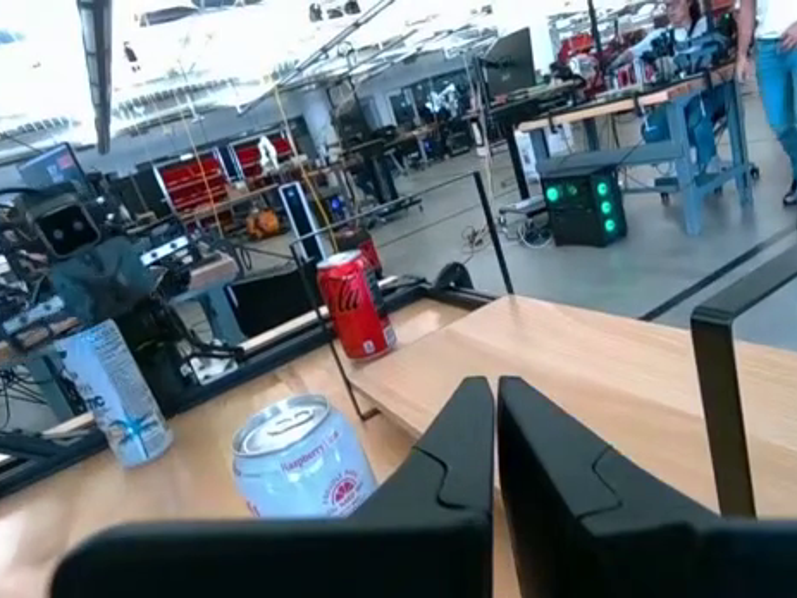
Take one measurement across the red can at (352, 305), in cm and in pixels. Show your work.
True size: about 6.1 cm
Endpoints: (330, 314), (380, 296)
Size in the image = sqrt((380 - 330)^2 + (314 - 296)^2) = 53 px
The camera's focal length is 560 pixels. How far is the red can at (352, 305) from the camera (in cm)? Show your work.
Distance from the camera = focal length * true size / size in the image = 560 * 6.1 / 53 = 64.5 cm
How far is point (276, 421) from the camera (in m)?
0.288
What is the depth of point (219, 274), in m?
1.945
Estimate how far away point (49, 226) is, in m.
0.514
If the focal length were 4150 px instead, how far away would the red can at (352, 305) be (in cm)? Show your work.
Distance from the camera = focal length * true size / size in the image = 4150 * 6.1 / 53 = 477.6 cm
